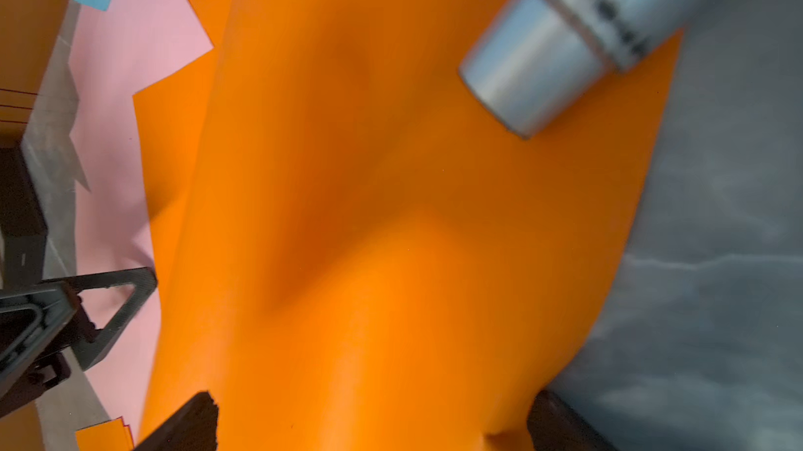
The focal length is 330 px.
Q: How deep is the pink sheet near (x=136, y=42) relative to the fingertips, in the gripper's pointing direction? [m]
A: 0.189 metres
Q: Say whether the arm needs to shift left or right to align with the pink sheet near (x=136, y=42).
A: left
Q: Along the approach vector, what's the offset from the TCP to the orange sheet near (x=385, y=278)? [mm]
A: 34 millimetres
